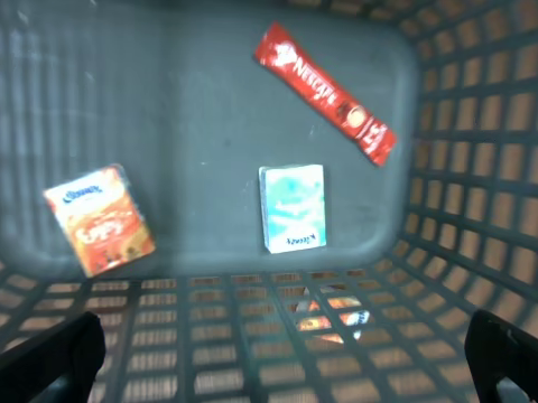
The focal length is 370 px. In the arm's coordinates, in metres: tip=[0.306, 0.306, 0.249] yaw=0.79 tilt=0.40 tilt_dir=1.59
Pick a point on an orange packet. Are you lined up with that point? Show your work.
Orange packet: pixel (91, 203)
Where the gripper would land: (207, 195)
Error right in the picture ≈ -0.087 m
Error up in the picture ≈ 0.001 m
Picture right, in the arm's axes = (cos(yaw), sin(yaw)) = (cos(0.79), sin(0.79)) = (0.704, 0.710)
Picture up, in the arm's axes = (-sin(yaw), cos(yaw)) = (-0.710, 0.704)
Move = error right · picture right + error up · picture up = -0.087 · (0.704, 0.710) + 0.001 · (-0.710, 0.704) = (-0.062, -0.061) m
Target = tip + move = (0.306, 0.306) + (-0.062, -0.061) = (0.244, 0.245) m
Distance to move = √((-0.062)² + (-0.061)²) = 0.087 m
Lined up (within 0.02 m)? 0.087 ≥ 0.02, so no
